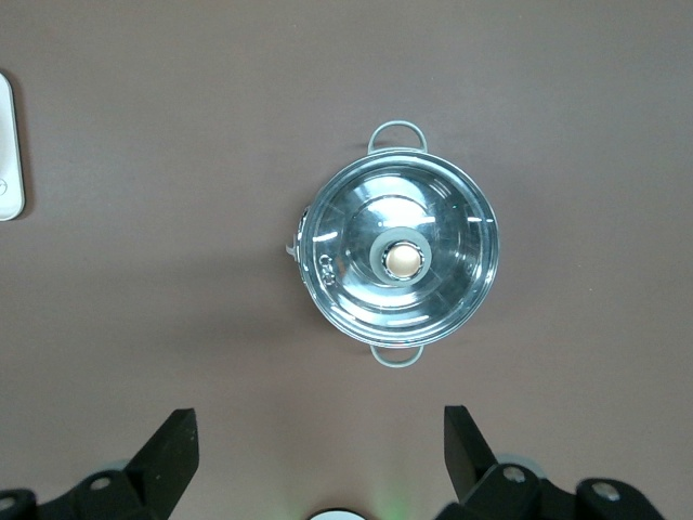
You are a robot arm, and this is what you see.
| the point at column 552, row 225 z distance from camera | 62.6 cm |
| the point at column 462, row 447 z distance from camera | 12.3 cm |
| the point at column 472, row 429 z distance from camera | 12.8 cm |
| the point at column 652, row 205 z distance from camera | 61.6 cm |
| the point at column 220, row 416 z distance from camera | 69.3 cm |
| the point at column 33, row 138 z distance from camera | 62.1 cm |
